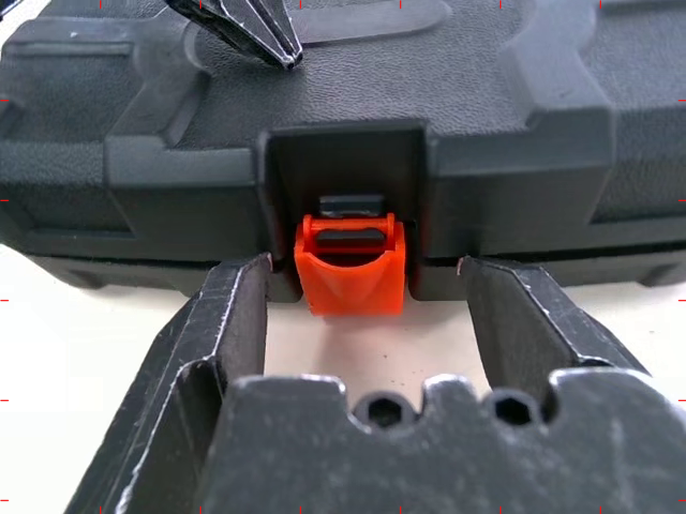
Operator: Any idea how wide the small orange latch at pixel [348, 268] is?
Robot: That'd be about 2.7 cm.
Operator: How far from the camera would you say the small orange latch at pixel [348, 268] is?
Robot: It's about 9.9 cm away.
